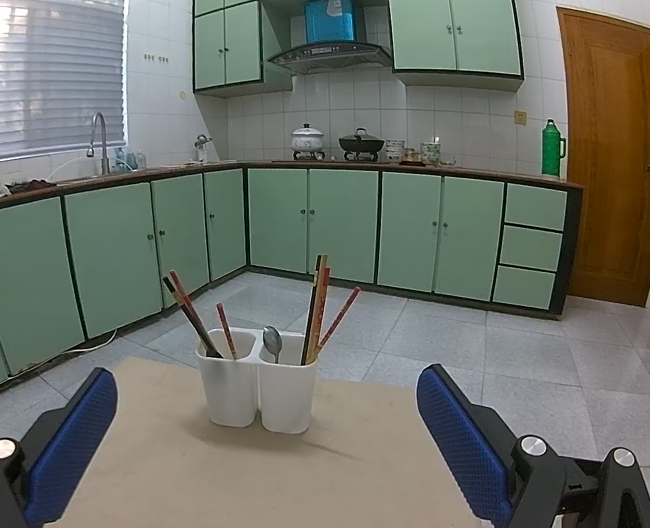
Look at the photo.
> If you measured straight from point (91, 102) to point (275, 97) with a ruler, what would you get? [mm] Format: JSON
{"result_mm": 1465}
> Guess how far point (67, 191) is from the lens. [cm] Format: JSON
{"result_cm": 125.4}
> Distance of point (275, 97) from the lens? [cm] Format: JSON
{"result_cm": 277.5}
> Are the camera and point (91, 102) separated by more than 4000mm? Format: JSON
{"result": false}
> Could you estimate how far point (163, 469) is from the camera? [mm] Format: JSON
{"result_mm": 374}
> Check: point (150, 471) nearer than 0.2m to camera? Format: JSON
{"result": false}
